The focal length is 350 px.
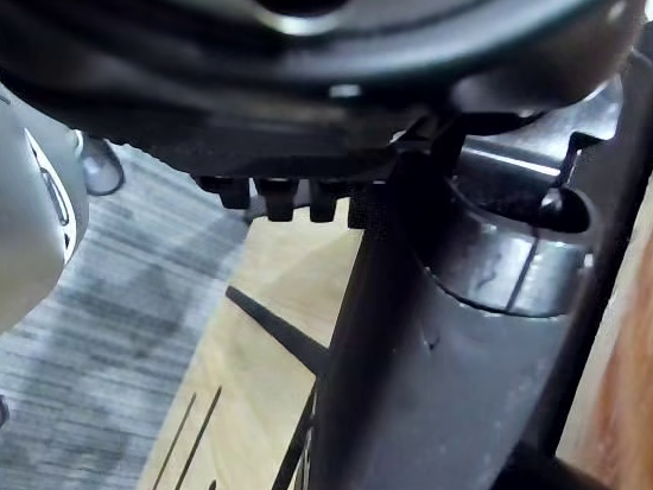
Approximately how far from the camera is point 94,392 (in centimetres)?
56.4

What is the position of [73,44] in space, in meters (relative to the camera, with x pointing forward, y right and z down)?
(0.043, -0.029, -0.023)

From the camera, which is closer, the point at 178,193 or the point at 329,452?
the point at 329,452

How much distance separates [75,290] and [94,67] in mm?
639

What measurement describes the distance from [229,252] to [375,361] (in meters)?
0.615

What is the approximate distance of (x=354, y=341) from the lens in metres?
0.062

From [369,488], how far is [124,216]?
2.059ft

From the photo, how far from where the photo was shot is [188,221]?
2.026 ft

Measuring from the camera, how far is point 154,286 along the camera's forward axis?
1.964ft

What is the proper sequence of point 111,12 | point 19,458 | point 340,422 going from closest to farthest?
point 111,12
point 340,422
point 19,458

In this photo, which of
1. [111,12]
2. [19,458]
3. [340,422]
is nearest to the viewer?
[111,12]

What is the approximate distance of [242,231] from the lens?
65.6cm

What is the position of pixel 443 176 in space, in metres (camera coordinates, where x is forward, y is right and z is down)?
(0.054, 0.017, -0.010)

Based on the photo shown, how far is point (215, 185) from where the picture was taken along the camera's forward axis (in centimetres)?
10.3

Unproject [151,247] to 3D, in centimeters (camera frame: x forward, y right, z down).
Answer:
(59.7, -29.3, 0.5)

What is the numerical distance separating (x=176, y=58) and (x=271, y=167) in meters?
0.032

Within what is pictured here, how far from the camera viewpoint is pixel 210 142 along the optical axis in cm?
5.7

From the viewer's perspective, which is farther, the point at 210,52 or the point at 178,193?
the point at 178,193

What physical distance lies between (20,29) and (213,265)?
24.24 inches

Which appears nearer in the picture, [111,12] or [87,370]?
[111,12]

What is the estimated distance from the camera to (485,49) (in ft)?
0.142

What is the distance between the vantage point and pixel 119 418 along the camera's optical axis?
1.895 feet
